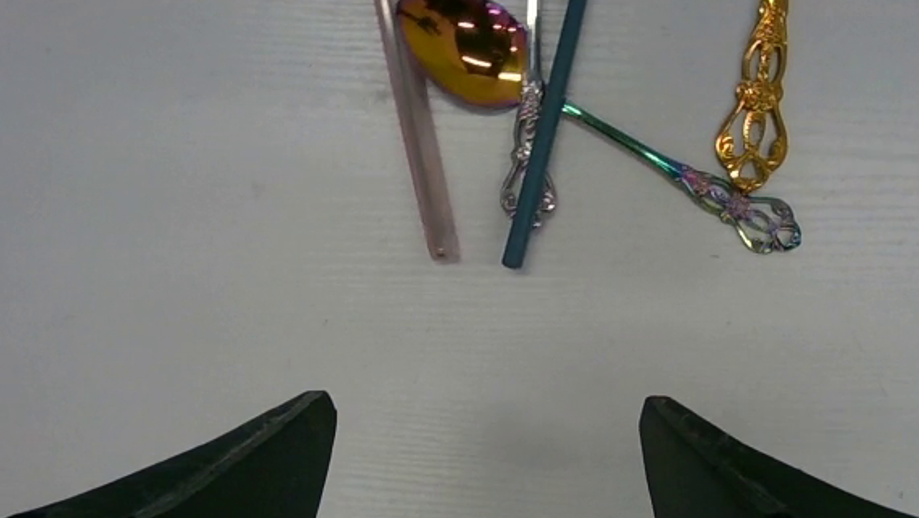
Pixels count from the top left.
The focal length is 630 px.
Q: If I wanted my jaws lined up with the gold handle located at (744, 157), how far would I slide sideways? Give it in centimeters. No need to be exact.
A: Right by 9 centimeters.
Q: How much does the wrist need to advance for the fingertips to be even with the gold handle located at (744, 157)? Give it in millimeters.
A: 111 millimeters.
